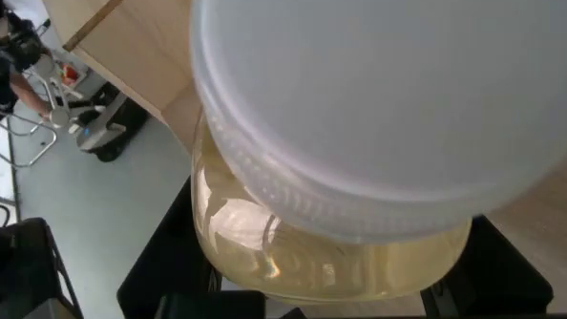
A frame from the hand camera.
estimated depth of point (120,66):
0.71 m.
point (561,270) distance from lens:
0.32 m.
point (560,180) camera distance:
0.36 m.
